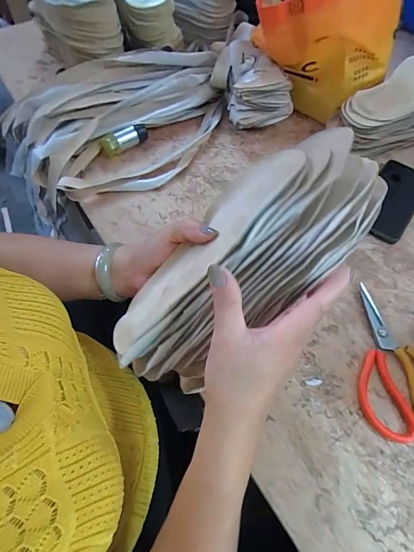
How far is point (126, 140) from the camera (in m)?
0.583
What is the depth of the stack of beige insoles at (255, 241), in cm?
31.7
